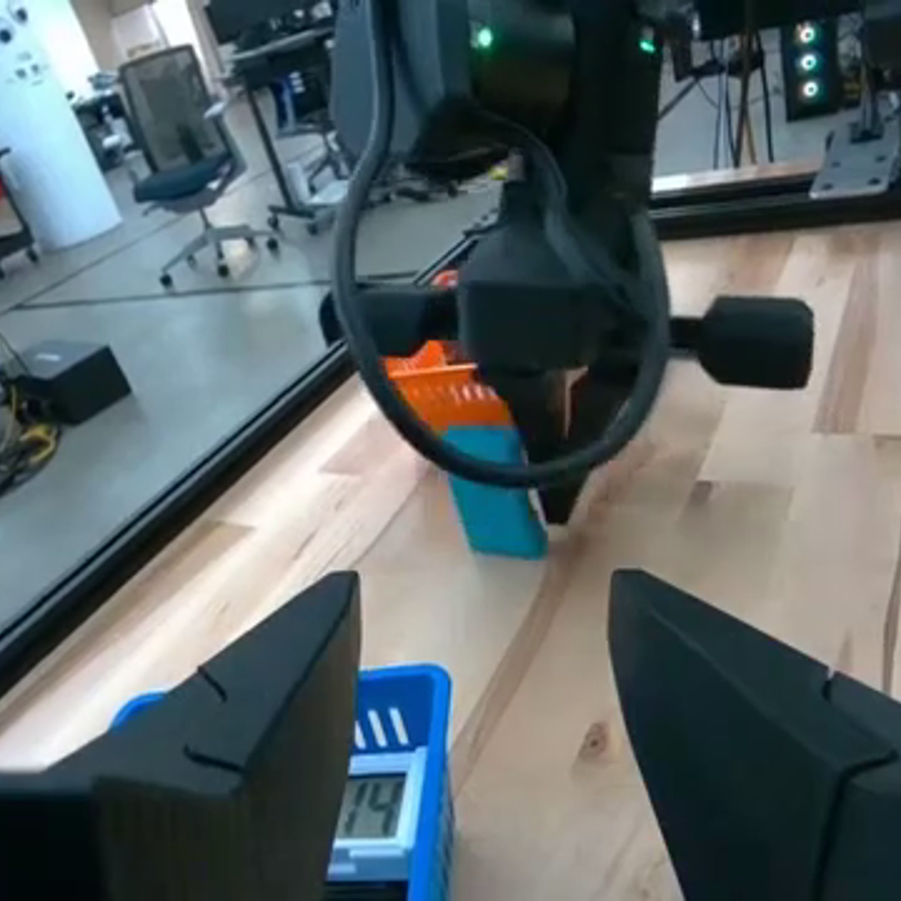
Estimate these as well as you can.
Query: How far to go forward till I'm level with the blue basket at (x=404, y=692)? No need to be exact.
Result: About 4in
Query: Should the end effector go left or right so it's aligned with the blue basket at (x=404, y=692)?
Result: Left
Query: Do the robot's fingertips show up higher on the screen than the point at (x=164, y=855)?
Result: Yes
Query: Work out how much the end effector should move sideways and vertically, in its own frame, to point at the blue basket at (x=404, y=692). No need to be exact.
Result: Left 1in / down 4in
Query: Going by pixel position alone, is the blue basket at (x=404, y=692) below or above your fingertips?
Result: Below
